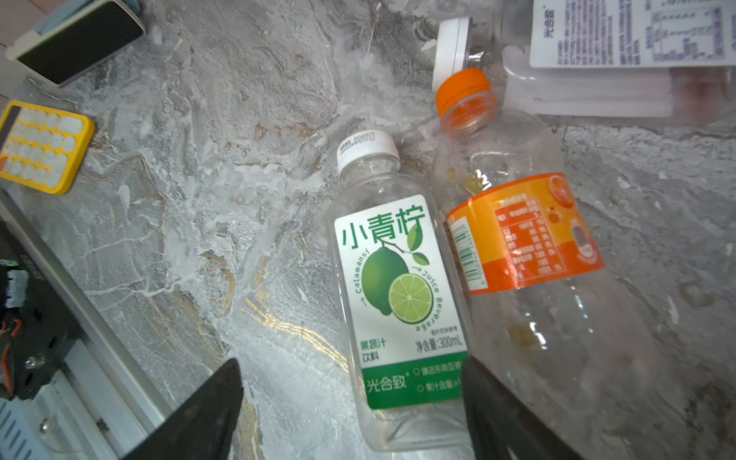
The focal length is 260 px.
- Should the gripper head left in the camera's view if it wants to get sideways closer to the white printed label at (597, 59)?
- no
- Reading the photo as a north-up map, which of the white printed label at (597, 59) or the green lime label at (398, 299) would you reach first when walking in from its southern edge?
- the green lime label
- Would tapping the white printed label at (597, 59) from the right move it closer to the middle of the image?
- yes
